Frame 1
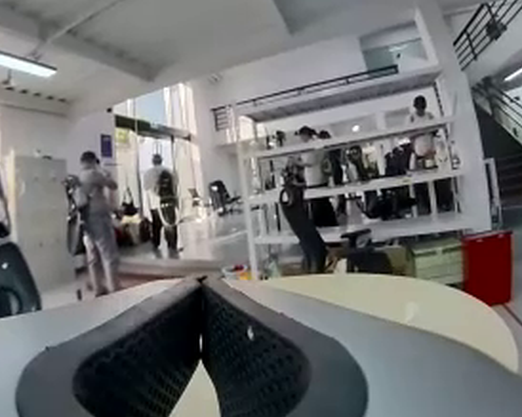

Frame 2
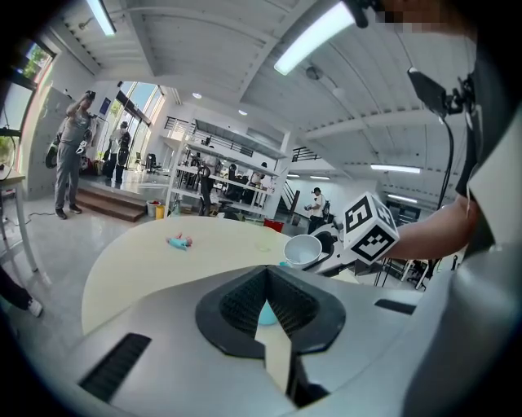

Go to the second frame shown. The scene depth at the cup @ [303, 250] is 0.26 metres.
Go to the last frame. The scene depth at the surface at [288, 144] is 2.76 metres.
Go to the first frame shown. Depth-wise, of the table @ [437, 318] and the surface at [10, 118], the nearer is the table @ [437, 318].
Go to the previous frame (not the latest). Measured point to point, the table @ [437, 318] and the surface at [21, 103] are 4.92 metres apart.
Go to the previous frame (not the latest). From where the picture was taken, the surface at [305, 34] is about 2.77 metres away.
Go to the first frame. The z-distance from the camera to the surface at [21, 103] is 3.10 metres.
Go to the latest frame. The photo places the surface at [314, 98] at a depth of 1.65 metres.
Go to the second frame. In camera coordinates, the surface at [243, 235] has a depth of 0.67 metres.
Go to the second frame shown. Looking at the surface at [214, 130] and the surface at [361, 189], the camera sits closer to the surface at [214, 130].
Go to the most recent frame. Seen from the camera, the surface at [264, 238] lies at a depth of 0.71 metres.
